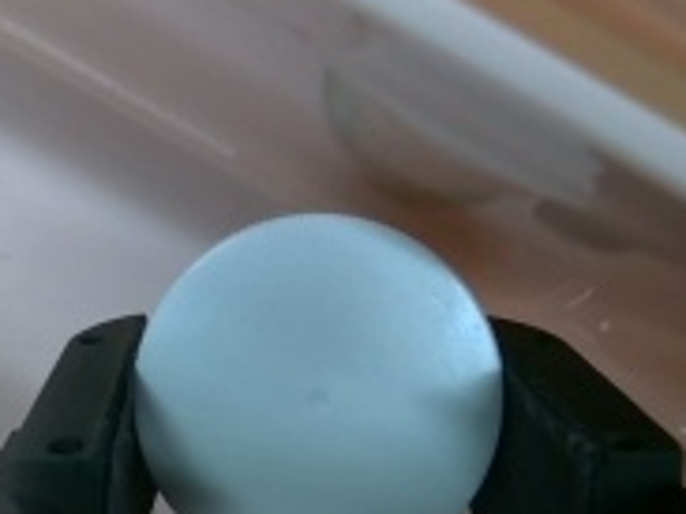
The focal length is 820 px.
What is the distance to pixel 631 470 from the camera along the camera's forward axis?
7.2 cm

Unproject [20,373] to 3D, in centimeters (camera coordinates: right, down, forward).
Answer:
(-7.0, 2.5, 16.9)

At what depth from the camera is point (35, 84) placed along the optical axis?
0.17 metres

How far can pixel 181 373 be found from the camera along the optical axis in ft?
0.28

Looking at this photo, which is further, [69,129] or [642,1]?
[69,129]

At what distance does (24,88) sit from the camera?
0.17m

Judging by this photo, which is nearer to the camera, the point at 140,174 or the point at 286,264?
the point at 286,264

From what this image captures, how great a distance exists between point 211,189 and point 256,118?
17 millimetres

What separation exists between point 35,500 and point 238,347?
0.089 ft

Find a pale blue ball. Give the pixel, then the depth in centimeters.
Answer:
[313, 395], 8.5 centimeters

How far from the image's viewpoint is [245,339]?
0.09 metres

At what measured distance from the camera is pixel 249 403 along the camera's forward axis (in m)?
0.09

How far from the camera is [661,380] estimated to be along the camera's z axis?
0.611ft

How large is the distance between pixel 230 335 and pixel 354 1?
1.71 inches

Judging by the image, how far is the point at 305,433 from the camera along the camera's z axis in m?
0.08

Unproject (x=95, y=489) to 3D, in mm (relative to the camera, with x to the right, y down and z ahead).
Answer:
(-21, 20, 67)

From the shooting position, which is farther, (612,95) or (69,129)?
(69,129)

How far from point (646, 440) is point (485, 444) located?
17 mm
